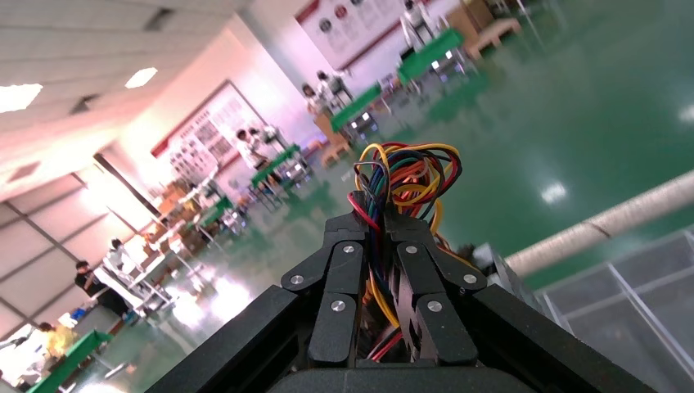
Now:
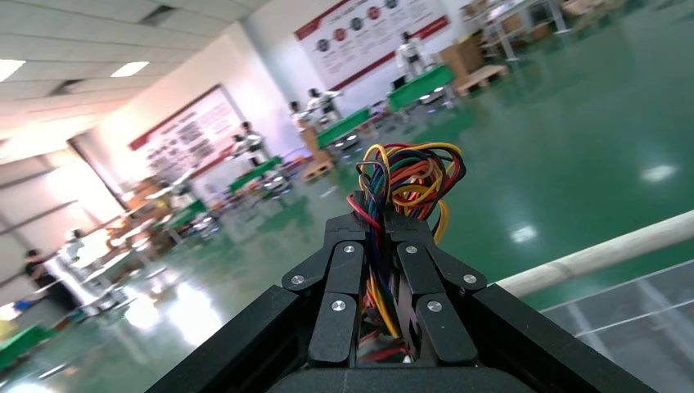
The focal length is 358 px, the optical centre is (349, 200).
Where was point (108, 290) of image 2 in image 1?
[153, 292]
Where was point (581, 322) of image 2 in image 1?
[621, 283]
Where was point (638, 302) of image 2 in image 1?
[687, 252]
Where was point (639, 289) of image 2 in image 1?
[686, 238]
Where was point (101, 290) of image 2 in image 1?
[147, 292]
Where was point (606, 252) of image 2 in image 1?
[644, 206]
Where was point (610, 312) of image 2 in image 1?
[655, 268]
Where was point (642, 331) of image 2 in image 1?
[693, 284]
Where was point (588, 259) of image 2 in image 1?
[625, 216]
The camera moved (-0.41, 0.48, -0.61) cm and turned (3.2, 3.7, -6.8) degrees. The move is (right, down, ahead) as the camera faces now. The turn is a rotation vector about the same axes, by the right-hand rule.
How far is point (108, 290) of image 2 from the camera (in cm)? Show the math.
In image 1: (153, 292)
Lens distortion: small
With the camera's turn undone = (153, 292) rotated by (-3.2, -3.7, 6.8) degrees = (107, 291)
Shift in x = 107 - 108 = -1 px, too small to triangulate
Estimated depth ≈ 470.2 cm
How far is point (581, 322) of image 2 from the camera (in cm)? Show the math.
In image 1: (621, 283)
Lens distortion: small
With the camera's turn undone = (621, 283) rotated by (-3.2, -3.7, 6.8) degrees = (578, 330)
Shift in y = 330 - 322 = 8 px, too small to triangulate
Estimated depth ≈ 42.2 cm
